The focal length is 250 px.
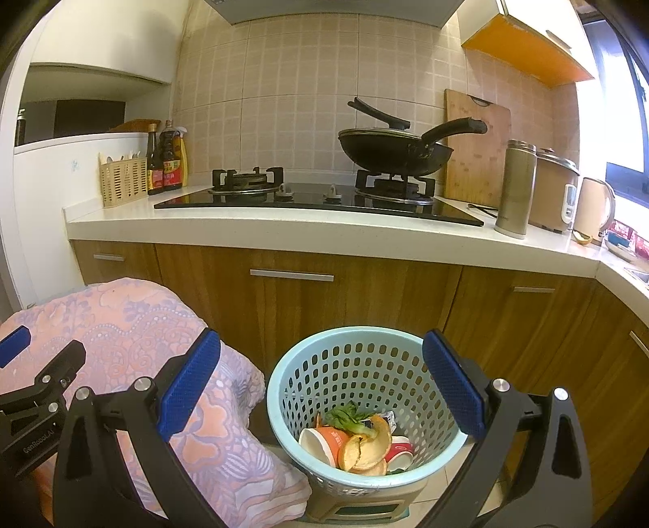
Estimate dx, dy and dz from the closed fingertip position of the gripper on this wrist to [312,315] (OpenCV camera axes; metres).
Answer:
(-0.022, 0.057, 0.324)

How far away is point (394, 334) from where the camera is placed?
38.8 centimetres

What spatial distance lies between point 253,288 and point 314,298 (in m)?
0.11

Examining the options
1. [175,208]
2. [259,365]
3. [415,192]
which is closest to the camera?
[175,208]

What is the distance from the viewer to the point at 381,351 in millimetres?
406

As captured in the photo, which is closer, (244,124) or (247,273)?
(247,273)

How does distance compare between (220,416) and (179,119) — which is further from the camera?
(179,119)

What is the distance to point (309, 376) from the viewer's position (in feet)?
1.23

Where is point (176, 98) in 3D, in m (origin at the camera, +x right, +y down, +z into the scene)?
(-0.654, -0.735, 0.780)

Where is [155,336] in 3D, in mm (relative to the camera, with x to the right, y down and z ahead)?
(-216, 93, 258)

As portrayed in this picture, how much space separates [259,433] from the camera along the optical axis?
0.55 metres

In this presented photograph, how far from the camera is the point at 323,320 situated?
1.495 feet

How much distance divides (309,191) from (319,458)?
57.5 centimetres

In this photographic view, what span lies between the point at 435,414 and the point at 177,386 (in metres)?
0.39

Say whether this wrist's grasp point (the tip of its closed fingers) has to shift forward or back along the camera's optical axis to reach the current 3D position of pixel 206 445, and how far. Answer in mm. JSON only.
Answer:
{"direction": "forward", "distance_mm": 22}

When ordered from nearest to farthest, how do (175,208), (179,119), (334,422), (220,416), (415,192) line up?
(220,416) < (334,422) < (175,208) < (415,192) < (179,119)

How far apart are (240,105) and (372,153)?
631 mm

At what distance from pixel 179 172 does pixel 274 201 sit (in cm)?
64.3

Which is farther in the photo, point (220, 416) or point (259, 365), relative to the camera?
point (259, 365)

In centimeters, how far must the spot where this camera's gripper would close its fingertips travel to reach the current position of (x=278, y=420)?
18.0

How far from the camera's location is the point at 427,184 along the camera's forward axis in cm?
63.1

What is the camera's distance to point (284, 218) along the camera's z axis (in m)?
0.38

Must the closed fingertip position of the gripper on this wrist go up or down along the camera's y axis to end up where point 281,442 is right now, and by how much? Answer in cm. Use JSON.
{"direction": "down", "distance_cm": 14.9}

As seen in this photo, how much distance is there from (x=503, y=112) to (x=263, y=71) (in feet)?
3.20

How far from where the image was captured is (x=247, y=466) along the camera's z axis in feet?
0.51

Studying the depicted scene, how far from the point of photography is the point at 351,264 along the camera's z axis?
0.40 meters

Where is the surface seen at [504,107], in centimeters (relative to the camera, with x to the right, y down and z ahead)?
(75.6, -65.6, 67.5)
